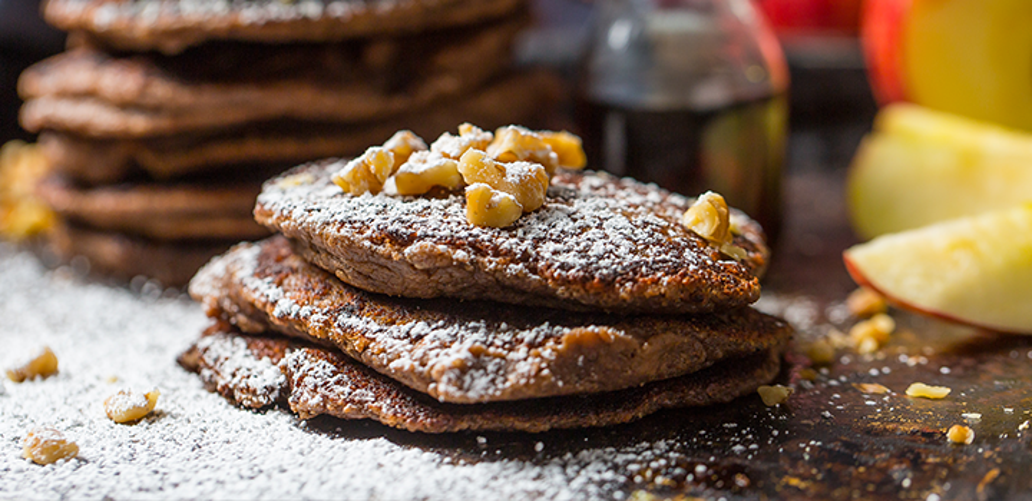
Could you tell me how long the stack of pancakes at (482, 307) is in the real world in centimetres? Based on the photo, the length of the stack of pancakes at (482, 307) is estimated at 10.4 cm.
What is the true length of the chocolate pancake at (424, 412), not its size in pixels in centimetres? Based on the photo, the length of the chocolate pancake at (424, 412) is estimated at 10.3 cm.
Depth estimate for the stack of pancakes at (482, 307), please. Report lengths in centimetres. Measured from the camera, the stack of pancakes at (482, 307) is 24.7 cm away.
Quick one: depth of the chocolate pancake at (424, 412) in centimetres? The chocolate pancake at (424, 412) sits 23.8 cm from the camera.
